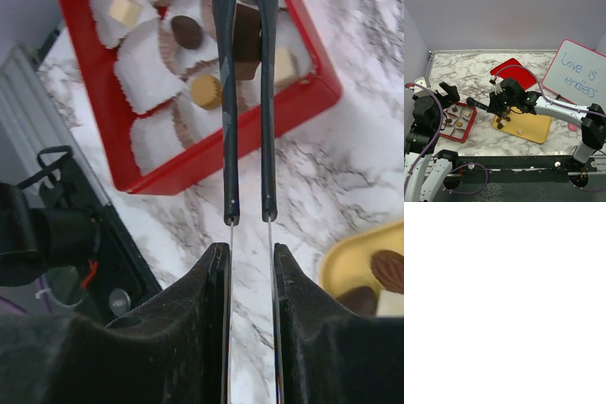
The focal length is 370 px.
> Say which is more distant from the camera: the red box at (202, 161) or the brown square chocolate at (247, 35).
red box
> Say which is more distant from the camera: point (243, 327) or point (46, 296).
point (46, 296)
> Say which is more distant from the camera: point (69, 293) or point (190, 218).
point (69, 293)
